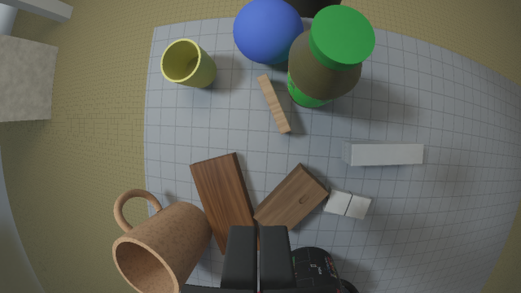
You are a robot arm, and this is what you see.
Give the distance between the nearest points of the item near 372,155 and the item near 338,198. Approximately 3.4 centimetres
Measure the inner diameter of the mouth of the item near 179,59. Approximately 4.2 centimetres
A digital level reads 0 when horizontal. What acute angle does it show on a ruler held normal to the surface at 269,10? Approximately 81 deg
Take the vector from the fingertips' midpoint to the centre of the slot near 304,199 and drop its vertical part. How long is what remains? Approximately 3.9 centimetres
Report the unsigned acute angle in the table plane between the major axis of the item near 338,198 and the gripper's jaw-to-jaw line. Approximately 15 deg
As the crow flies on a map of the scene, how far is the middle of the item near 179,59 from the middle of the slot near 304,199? Approximately 18.7 centimetres
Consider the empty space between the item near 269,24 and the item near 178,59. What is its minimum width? Approximately 3.2 centimetres
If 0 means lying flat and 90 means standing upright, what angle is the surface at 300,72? Approximately 68 deg
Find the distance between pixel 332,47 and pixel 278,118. Approximately 12.7 centimetres
